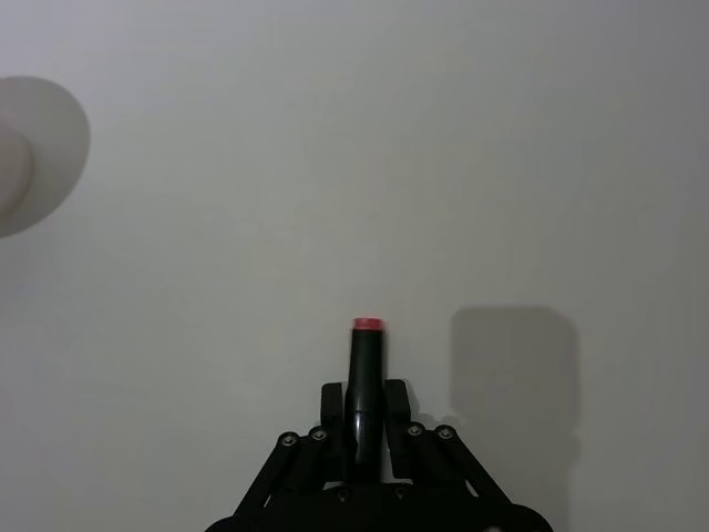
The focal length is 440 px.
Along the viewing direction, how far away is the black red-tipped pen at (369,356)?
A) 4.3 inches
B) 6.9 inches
B
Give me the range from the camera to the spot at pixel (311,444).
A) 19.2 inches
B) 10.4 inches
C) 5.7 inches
C
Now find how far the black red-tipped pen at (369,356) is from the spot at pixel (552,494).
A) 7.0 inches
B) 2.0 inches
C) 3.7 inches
C
